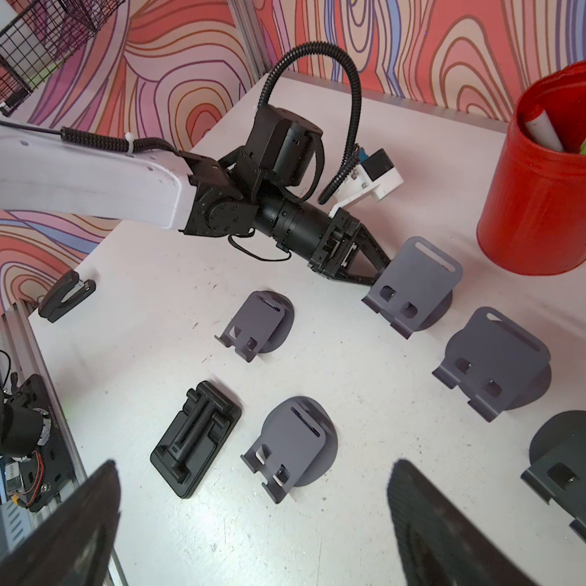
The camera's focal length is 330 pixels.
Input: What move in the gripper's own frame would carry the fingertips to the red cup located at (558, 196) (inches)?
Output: right 9.7 in, then up 1.3 in, then forward 8.5 in
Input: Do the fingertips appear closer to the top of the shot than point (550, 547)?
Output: yes
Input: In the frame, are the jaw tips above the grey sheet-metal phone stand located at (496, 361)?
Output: no
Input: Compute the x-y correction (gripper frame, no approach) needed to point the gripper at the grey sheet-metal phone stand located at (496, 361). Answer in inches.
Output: right 8.0 in, then down 3.5 in
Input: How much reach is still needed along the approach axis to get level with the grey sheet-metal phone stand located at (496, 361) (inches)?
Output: 6.6 in
